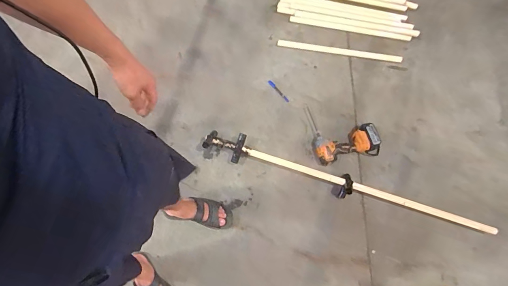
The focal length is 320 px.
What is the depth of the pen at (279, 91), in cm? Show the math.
Edges: (268, 80), (289, 101)
Actual span across the line of sight: about 13.6 cm
Span in pixels = sqrt((289 - 268)^2 + (101 - 80)^2) = 30 px
Distance from the camera = focal length * actual span / span in pixels = 320 * 13.6 / 30 = 145.1 cm
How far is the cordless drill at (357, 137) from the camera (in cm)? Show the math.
Edges: (312, 140), (381, 140)
Actual span across the line of sight: about 29.5 cm
Span in pixels = 381 - 312 = 69 px
Distance from the camera = focal length * actual span / span in pixels = 320 * 29.5 / 69 = 136.8 cm
